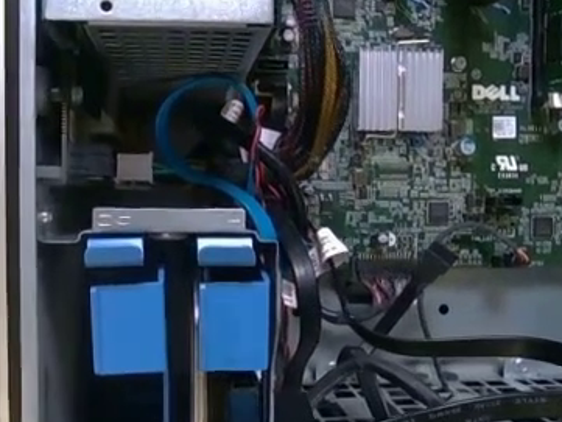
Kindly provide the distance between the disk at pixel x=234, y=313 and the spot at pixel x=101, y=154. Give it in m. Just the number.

0.063

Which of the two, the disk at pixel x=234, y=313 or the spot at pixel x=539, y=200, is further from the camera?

spot at pixel x=539, y=200

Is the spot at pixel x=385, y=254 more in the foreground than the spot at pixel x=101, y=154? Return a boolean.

False

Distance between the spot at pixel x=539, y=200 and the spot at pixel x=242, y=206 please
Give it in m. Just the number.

0.190

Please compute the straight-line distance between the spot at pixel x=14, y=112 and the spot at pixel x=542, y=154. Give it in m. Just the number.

0.277

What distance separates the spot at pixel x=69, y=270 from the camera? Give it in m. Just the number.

0.180

